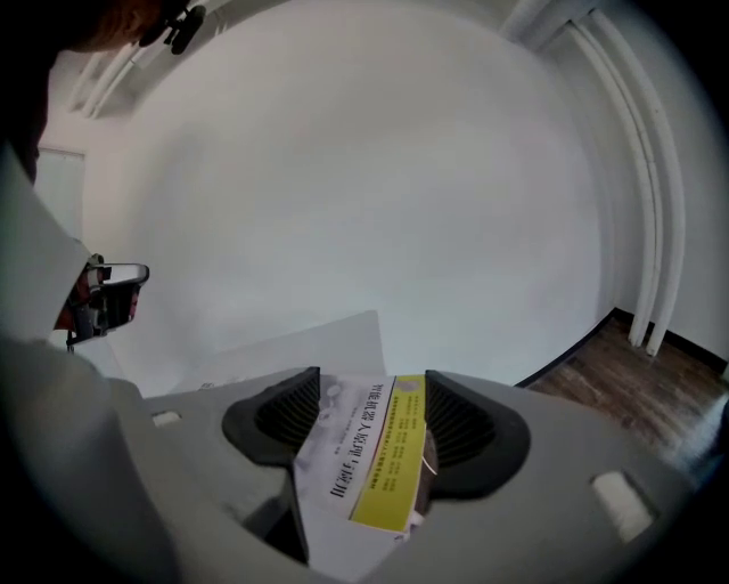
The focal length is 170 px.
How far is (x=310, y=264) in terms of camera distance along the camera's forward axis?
1.756ft

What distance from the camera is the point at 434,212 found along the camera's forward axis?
47.5cm

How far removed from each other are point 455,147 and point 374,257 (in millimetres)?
436

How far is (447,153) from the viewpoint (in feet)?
1.373

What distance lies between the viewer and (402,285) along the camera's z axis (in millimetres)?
545

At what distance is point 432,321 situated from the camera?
0.583 m

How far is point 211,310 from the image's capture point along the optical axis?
573 mm

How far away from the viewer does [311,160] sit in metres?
0.445

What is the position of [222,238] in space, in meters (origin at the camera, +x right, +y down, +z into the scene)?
(-0.513, -0.178, 0.502)

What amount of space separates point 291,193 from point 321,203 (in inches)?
4.25

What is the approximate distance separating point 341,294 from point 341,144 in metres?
0.475

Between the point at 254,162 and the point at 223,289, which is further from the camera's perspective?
the point at 223,289

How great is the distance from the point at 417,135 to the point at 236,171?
1.983 ft

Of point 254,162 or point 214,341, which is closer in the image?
point 254,162

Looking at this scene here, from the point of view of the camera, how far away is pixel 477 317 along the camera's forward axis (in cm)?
56.0

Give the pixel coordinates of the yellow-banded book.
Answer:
(365, 457)

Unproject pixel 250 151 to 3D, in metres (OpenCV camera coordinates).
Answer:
(-0.391, -0.464, 0.424)
